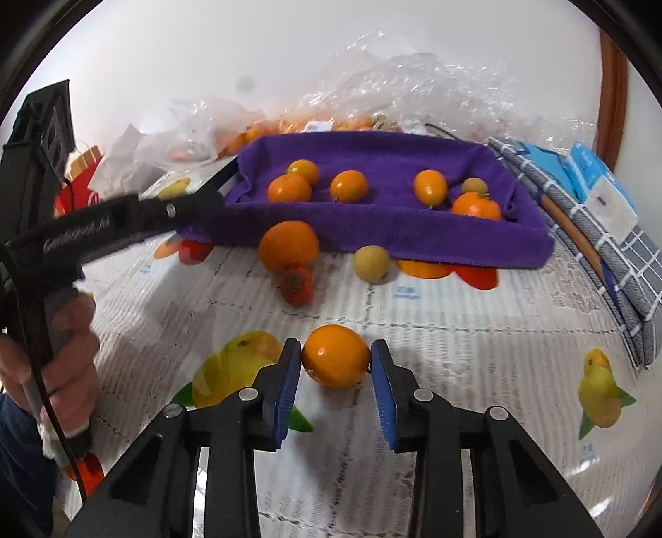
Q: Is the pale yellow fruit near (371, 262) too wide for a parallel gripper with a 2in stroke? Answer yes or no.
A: No.
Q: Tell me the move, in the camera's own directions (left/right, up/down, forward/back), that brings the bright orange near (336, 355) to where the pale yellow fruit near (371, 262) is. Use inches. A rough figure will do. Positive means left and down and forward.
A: [-1, -2, 2]
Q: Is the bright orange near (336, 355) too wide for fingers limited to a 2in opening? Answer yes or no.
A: No.
